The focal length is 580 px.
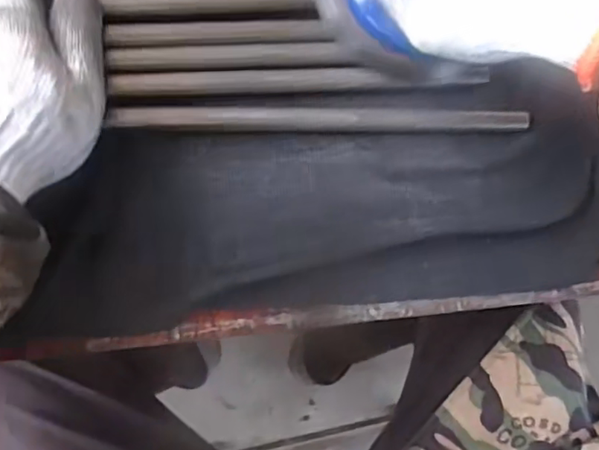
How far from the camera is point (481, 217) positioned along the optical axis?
35.4 cm

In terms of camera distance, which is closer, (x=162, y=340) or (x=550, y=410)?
(x=162, y=340)

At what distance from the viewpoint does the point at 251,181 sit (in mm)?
338

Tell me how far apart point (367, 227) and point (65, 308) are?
0.174 metres

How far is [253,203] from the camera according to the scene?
0.334 metres

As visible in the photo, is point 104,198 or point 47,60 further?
point 104,198

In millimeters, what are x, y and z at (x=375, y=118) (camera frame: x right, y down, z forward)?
(47, -65, 356)

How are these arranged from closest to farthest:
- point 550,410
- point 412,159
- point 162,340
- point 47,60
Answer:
point 47,60
point 162,340
point 412,159
point 550,410

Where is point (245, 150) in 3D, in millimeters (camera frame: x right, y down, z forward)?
(-32, -44, 343)

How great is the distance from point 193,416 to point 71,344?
67.2 cm

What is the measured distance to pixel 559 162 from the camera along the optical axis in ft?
1.204

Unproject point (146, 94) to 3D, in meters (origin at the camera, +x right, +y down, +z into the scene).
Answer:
(-0.090, -0.076, 0.338)

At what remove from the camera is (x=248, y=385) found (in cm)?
98.6

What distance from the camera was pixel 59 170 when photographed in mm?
291

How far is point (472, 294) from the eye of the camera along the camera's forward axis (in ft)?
1.147

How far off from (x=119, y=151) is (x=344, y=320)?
0.163 meters

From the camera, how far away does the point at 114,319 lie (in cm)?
31.7

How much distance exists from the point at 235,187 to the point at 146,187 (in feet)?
0.166

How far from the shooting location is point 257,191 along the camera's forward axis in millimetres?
336

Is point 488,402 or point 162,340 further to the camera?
point 488,402

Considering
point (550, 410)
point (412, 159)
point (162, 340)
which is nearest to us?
point (162, 340)

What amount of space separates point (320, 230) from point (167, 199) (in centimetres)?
9.0

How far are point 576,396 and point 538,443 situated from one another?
50 millimetres
